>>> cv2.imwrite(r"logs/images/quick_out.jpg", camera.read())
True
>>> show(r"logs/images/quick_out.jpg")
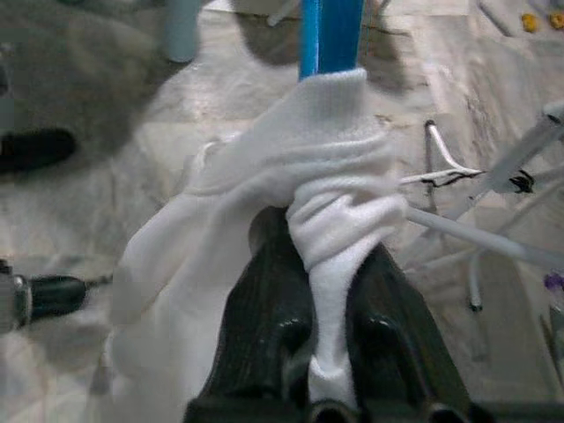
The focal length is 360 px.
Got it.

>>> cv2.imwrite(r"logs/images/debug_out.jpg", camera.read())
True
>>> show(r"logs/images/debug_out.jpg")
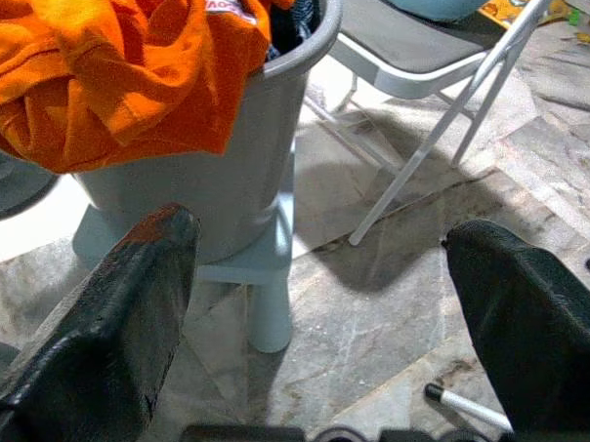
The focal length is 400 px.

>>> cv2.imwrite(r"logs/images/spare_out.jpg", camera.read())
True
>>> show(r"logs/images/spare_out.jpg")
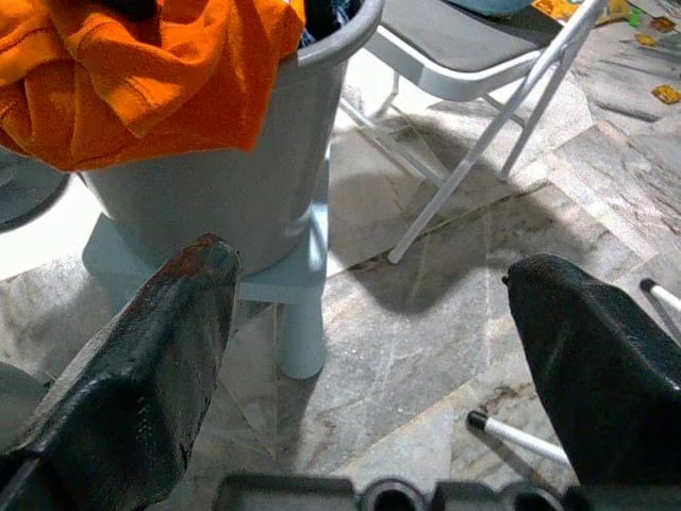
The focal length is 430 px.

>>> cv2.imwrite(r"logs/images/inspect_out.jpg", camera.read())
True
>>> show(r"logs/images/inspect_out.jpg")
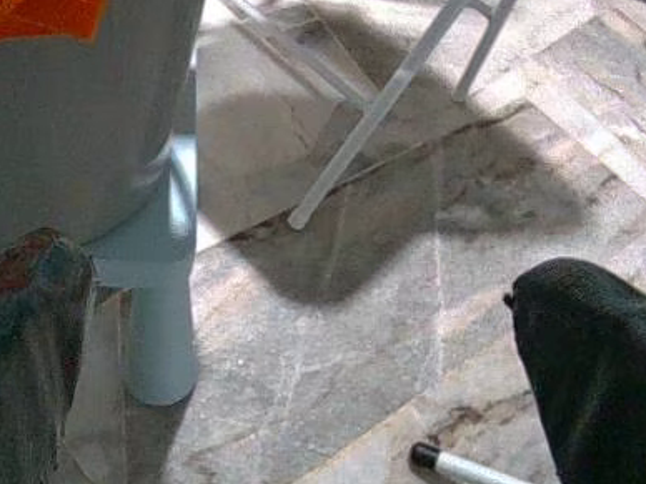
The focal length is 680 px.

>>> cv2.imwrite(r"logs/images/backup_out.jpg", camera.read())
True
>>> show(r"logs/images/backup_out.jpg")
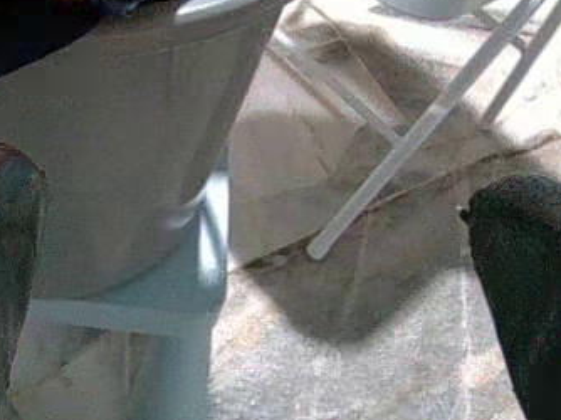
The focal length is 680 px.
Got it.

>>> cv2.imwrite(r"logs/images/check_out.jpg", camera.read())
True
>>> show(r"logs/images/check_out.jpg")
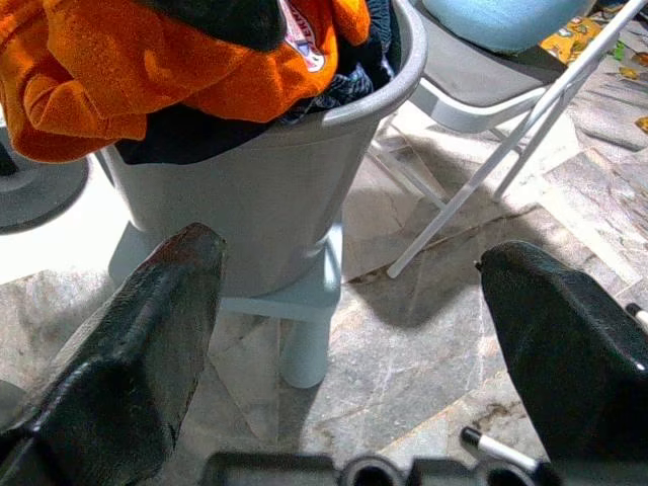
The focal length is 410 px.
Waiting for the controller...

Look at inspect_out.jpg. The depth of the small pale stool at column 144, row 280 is 56 centimetres.
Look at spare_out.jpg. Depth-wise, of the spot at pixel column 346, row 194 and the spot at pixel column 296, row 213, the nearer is the spot at pixel column 296, row 213.
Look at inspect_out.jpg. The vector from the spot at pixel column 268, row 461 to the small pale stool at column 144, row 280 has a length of 32 centimetres.
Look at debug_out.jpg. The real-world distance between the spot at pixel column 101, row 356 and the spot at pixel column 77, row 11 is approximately 23 centimetres.
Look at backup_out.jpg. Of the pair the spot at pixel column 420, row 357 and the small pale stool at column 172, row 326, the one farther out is the spot at pixel column 420, row 357.
